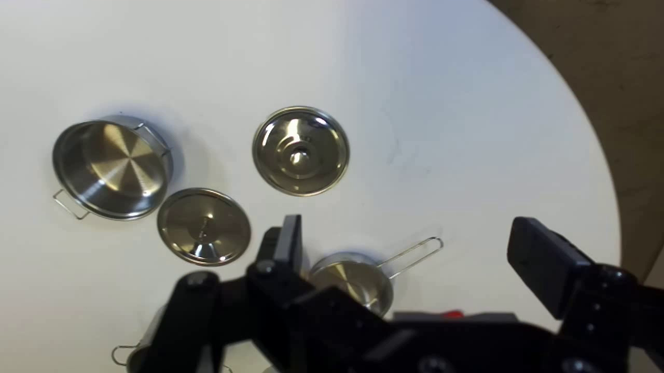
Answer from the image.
Query: If the gripper ignored the item closer to the image's bottom edge, which of the side lid at (204, 227) or the lone lid at (301, 152) would it pick?
Result: the lone lid
Query: Would cropping away the left half of this picture keep the side lid at (204, 227) in view?
Result: no
Query: If you read the image row by row starting at the bottom edge, which of the side lid at (204, 227) or the lone lid at (301, 152) comes up first?
Result: the side lid
